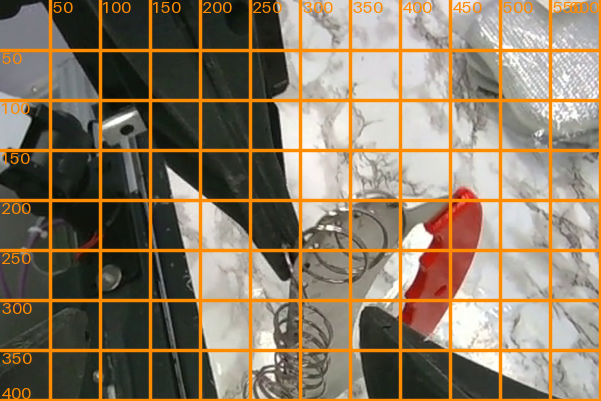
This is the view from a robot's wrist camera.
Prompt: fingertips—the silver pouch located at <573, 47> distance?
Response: 15.1 inches

